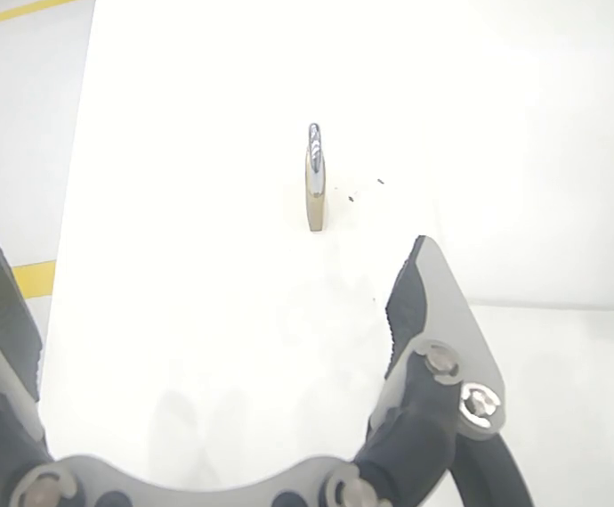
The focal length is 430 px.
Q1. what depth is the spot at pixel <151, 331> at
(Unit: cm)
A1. It's 25.1 cm away.

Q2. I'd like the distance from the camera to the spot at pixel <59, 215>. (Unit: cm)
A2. Close to 112.3 cm.

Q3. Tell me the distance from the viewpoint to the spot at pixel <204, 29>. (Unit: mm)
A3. The spot at pixel <204, 29> sits about 380 mm away.

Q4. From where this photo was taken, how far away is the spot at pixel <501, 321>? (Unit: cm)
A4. Around 25.2 cm.

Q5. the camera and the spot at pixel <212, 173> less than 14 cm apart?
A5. No

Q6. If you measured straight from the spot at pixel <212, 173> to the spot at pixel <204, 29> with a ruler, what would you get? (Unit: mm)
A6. Straight line: 174 mm.

